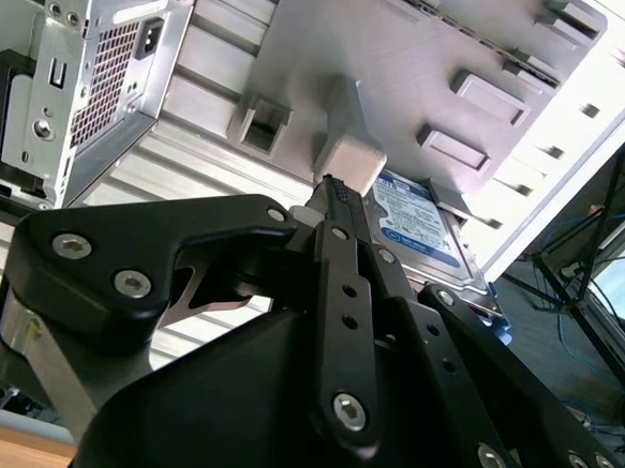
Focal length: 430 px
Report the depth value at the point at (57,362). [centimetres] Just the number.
7.0

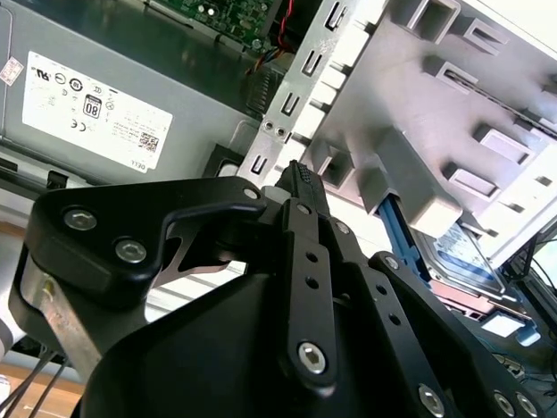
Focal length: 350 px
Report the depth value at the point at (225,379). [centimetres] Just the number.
6.0

